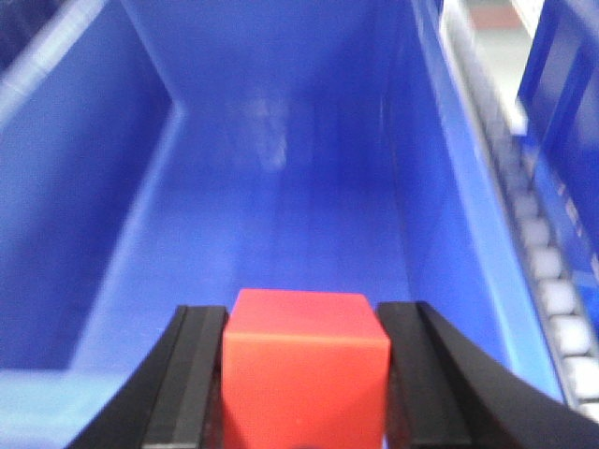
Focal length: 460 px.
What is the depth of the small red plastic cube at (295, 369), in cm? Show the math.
Actual size ≈ 3.3 cm
Edges: (222, 369), (389, 369)
Size in pixels = 389 - 222 = 167 px
Distance from the camera = focal length · actual size / size in pixels = 460 · 3.3 / 167 = 9.1 cm
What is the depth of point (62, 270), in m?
0.418
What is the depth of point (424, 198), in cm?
37.0
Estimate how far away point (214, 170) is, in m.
0.541
